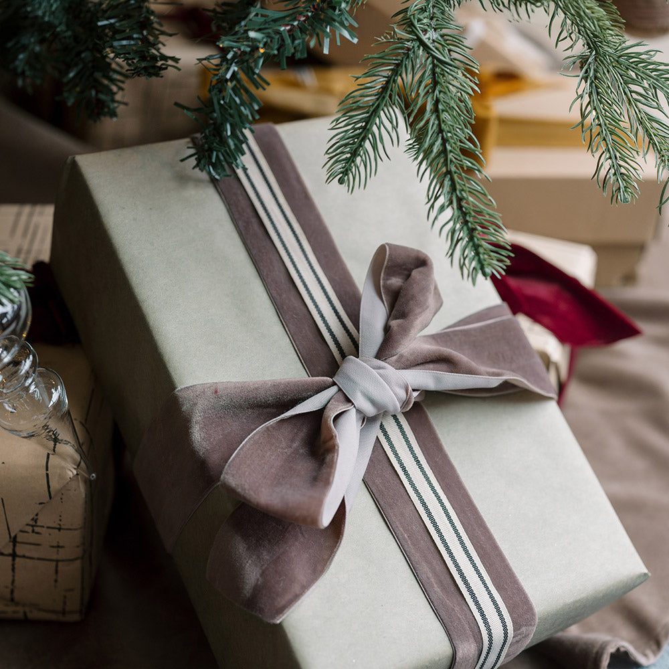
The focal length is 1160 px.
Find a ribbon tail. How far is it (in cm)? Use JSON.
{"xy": [271, 560], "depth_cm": 52.9}
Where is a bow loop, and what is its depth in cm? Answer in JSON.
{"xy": [397, 299], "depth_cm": 59.5}
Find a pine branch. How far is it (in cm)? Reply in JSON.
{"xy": [370, 114], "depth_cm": 53.0}
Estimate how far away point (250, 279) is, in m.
0.60
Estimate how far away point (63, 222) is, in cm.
64.1
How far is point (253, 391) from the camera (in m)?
0.56
